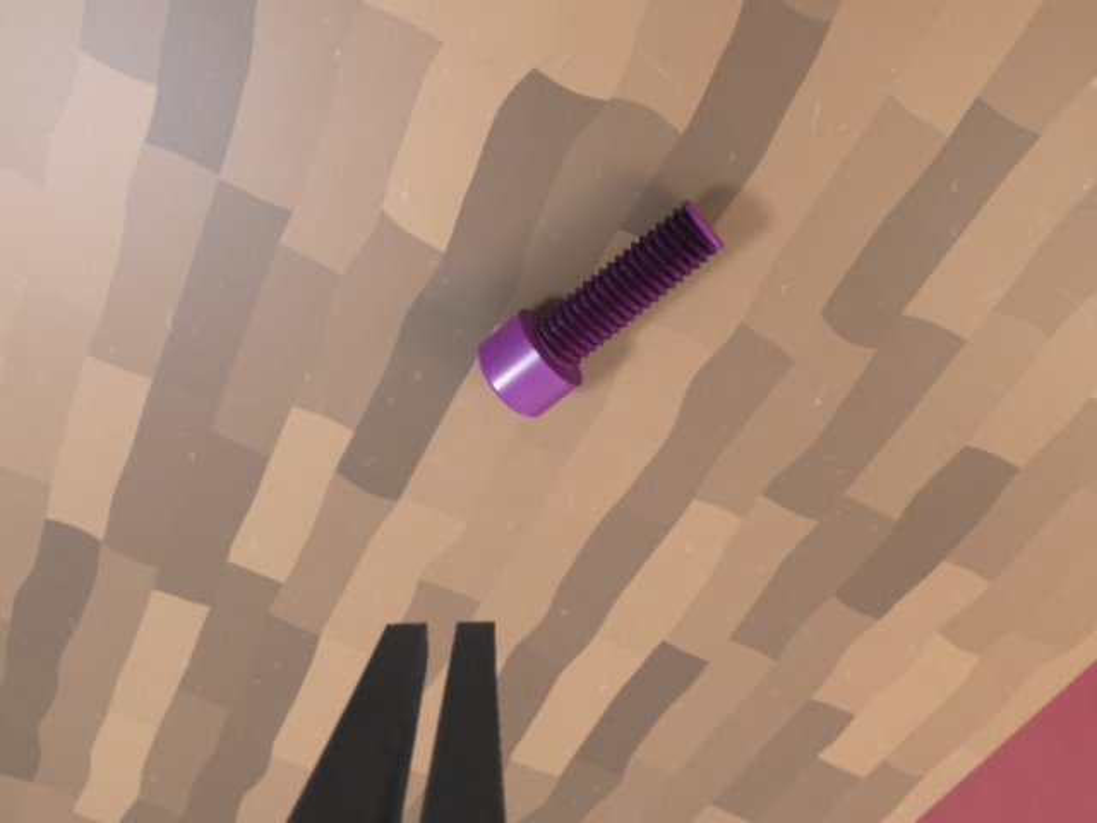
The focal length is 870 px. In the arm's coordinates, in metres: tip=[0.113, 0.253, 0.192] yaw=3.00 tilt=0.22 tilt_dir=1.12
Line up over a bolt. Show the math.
Bolt: at (588, 318)
Spot straight below the gripper: (526, 245)
Offset right in the picture ≈ 0.021 m
Offset up in the picture ≈ -0.016 m
Picture right, in the arm's axes = (cos(yaw), sin(yaw)) = (cos(3.00), sin(3.00)) = (-0.990, 0.141)
Picture up, in the arm's axes = (-sin(yaw), cos(yaw)) = (-0.141, -0.990)
Move = offset right * picture right + offset up * picture up = 0.021 * (-0.990, 0.141) + (-0.016) * (-0.141, -0.990) = (-0.019, 0.019) m
Goal = tip + move = (0.113, 0.253) + (-0.019, 0.019) = (0.094, 0.272) m
Distance to move = sqrt((-0.019)^2 + 0.019^2) = 0.027 m
Already lined up (within 0.02 m)? 0.027 >= 0.02, so no
